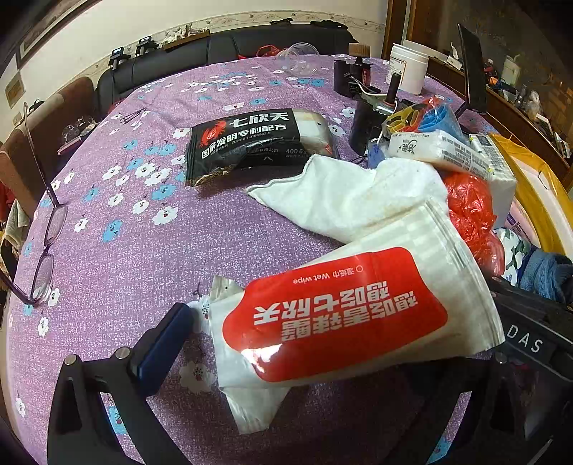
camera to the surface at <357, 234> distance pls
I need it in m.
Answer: 0.108 m
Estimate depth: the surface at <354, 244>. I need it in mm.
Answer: 91 mm
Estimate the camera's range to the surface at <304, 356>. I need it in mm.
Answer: 62 mm
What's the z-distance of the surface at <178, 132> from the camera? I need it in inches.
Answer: 8.4 in
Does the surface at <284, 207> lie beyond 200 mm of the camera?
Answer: no
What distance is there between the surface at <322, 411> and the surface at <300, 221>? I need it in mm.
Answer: 107 mm
